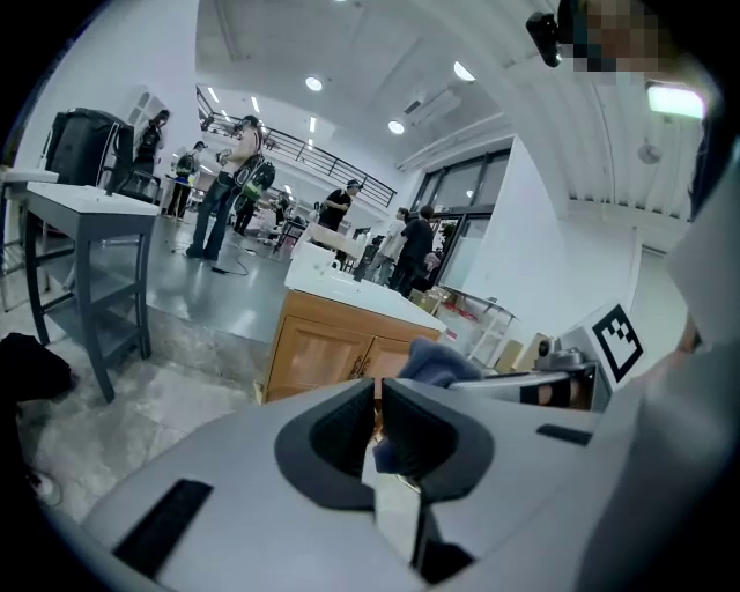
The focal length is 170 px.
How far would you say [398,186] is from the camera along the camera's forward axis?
19.672ft

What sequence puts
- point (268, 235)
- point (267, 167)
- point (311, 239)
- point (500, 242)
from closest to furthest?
point (267, 167) < point (311, 239) < point (500, 242) < point (268, 235)

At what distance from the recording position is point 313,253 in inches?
17.21

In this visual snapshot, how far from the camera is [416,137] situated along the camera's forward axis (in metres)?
4.356

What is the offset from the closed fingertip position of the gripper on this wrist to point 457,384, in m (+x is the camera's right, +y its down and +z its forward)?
(0.063, 0.021, 0.019)

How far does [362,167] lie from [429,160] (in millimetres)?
2315

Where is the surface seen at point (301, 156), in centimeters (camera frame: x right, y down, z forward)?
(-235.7, -458.4, 464.3)

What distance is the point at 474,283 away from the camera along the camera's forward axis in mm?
2747

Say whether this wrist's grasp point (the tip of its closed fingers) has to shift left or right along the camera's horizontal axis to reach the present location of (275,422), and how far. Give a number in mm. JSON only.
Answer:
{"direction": "left", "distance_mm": 44}

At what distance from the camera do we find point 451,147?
3.956m

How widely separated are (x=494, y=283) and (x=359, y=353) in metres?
2.752

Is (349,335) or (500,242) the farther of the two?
(500,242)

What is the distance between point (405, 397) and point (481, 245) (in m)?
3.484

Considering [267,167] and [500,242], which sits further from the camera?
[500,242]

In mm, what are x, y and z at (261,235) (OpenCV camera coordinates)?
(-2704, -1470, 3736)

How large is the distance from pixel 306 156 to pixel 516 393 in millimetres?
6956

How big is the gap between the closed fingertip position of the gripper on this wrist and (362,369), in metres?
0.512

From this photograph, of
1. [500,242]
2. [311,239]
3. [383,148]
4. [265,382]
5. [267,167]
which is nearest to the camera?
[265,382]

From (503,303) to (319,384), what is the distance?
2713 millimetres

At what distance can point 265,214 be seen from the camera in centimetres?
373.6

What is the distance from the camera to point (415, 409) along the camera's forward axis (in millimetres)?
70

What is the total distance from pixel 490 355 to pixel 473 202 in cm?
352.0

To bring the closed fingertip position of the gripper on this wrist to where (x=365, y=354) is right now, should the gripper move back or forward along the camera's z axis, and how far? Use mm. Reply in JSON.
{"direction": "forward", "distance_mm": 450}

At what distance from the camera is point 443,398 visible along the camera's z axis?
7.4cm

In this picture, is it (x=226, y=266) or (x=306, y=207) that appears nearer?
(x=226, y=266)

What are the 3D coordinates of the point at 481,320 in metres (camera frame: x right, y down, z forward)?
(1.429, 0.336, 2.075)

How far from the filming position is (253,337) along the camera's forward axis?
79.4cm
